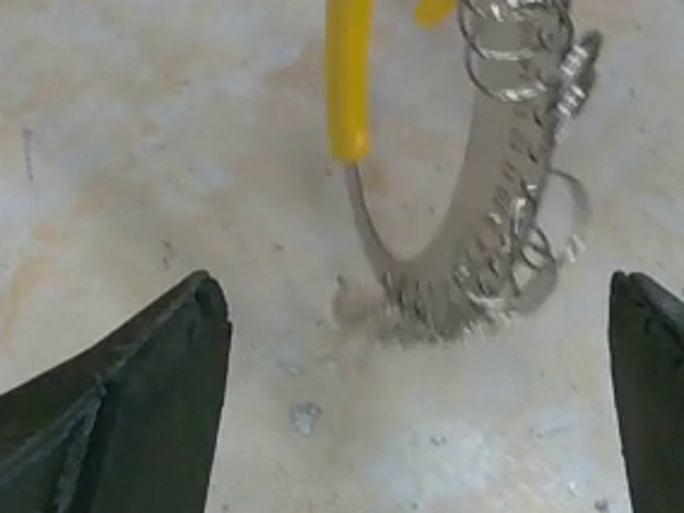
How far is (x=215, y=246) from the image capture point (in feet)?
0.970

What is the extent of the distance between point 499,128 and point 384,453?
123 millimetres

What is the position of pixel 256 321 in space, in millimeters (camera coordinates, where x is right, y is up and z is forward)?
(-25, -19, 287)

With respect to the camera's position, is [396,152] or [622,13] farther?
[622,13]

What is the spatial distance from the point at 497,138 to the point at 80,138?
0.167 m

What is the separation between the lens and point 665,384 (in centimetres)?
11.3

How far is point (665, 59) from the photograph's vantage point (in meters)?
0.355

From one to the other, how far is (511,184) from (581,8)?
203mm

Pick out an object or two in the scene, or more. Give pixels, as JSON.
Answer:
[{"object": "yellow tag", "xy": [350, 8]}]

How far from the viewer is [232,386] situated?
10.91 inches

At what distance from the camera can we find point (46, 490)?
82 mm

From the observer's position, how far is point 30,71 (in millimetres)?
315

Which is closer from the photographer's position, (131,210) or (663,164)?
(131,210)

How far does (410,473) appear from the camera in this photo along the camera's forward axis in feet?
0.894

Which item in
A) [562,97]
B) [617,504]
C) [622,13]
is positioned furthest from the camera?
[622,13]

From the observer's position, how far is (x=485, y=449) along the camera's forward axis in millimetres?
278

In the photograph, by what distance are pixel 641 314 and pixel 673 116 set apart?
0.788 feet

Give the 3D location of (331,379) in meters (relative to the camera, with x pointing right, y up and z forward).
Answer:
(-0.003, -0.036, 0.282)
